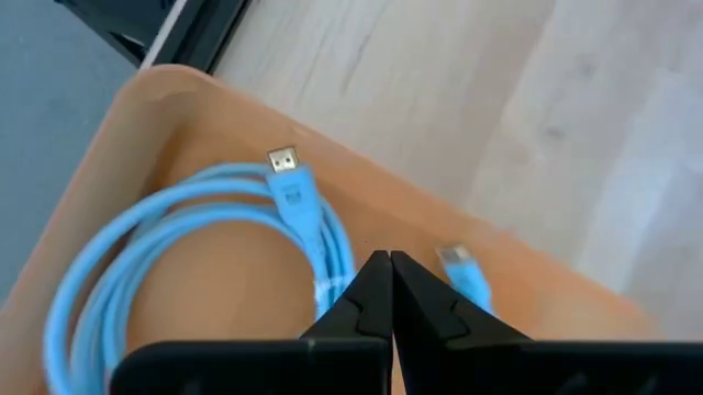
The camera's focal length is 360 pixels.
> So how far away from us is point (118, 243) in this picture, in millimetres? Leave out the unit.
161
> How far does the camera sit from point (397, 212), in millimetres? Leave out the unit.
204
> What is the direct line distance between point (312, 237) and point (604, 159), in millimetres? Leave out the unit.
205
